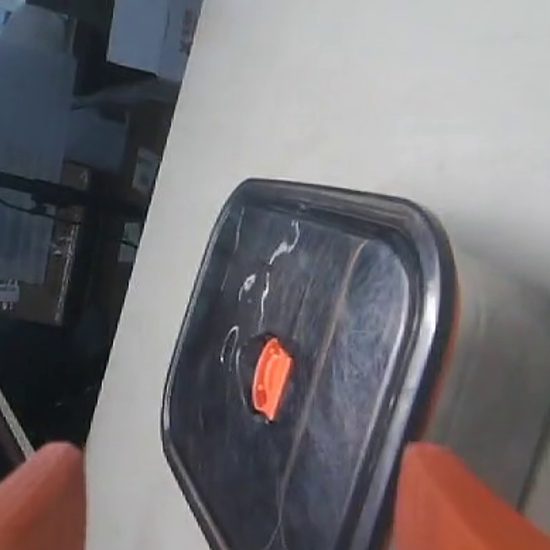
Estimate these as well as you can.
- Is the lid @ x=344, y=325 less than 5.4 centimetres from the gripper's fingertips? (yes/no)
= No.
